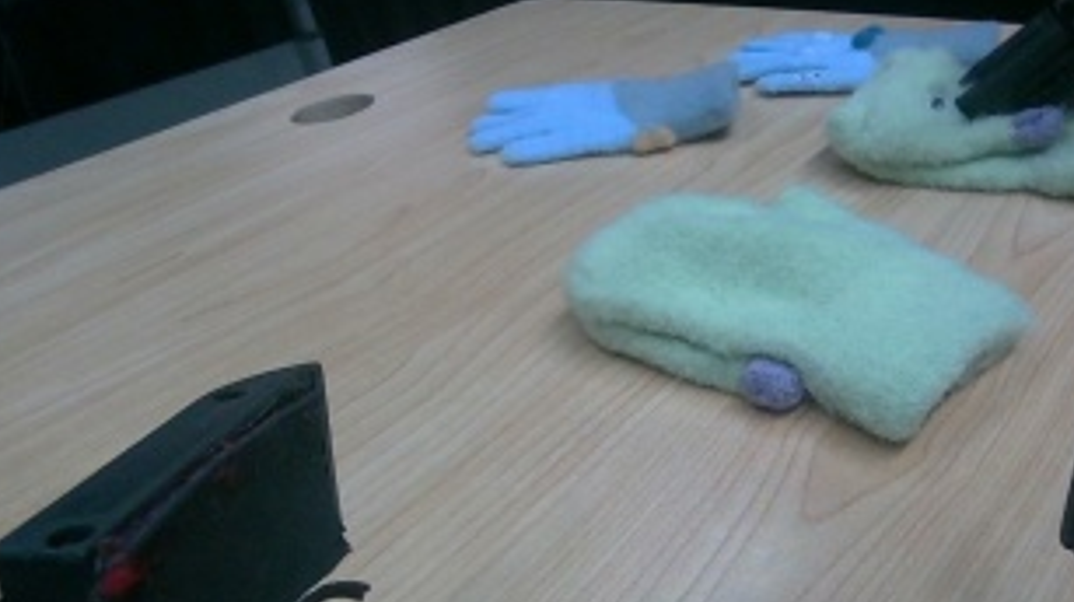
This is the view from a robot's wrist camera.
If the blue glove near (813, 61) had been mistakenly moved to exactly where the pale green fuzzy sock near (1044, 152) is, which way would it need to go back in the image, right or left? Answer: left
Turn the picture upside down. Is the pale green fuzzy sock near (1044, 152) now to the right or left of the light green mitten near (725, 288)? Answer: left
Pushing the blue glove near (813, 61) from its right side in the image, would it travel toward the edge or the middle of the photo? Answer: the middle
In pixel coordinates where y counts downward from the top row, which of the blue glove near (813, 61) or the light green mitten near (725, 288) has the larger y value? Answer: the light green mitten
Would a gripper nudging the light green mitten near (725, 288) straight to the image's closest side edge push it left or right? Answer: right
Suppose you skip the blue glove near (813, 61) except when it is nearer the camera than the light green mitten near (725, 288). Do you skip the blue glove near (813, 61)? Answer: yes
